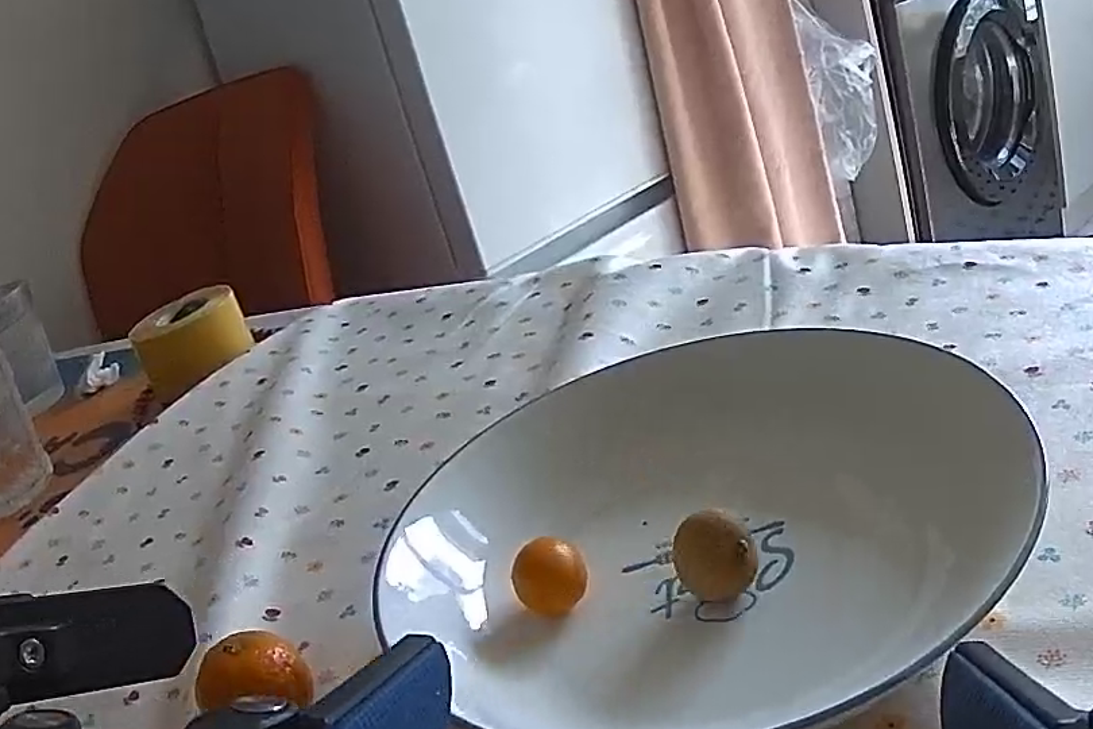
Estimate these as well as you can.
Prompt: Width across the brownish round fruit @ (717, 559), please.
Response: 2.8 cm

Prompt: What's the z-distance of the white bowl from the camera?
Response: 33.2 cm

